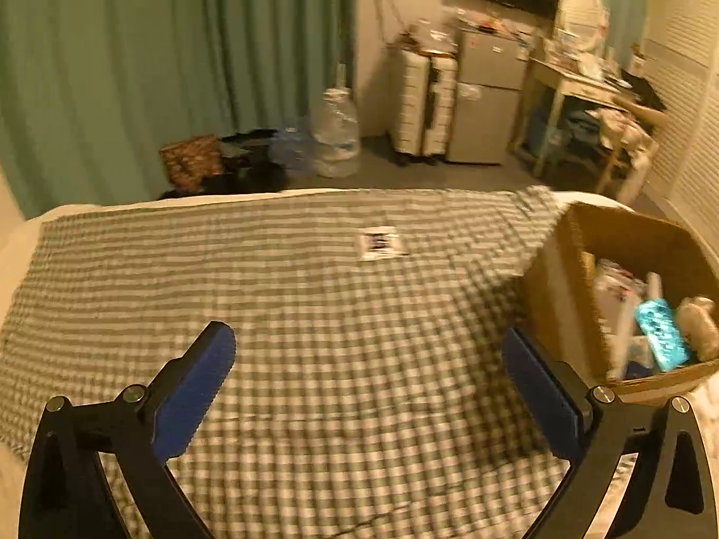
Query: check: width of the small printed card < 0.1 m? Return a boolean.
Result: true
Query: Camera-to-small printed card range? No need to be exact.
Result: 0.47 m
Query: I want to know how far the box is from the camera. No need to be exact.
Result: 0.30 m
